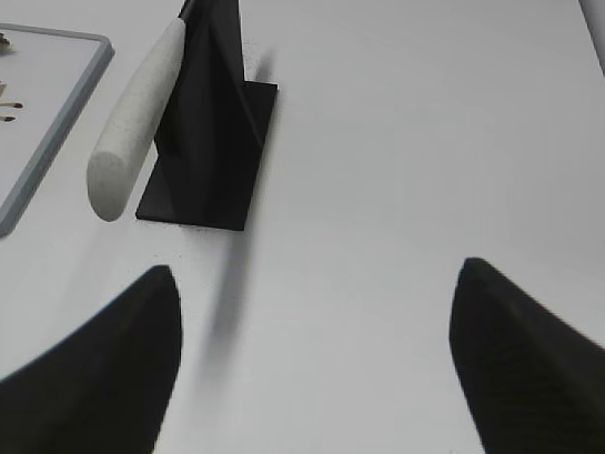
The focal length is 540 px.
- Camera distance of the spot at pixel column 289, row 154 (inches)?
- Approx. 17.1 in.
- How far do you reckon the spot at pixel column 1, row 424 is from the spot at pixel column 521, row 56 (inches)?
- Approx. 21.4 in.
- Where along the depth axis is the spot at pixel column 1, row 424, counting from the camera (inches)?
- Approx. 2.7 in.
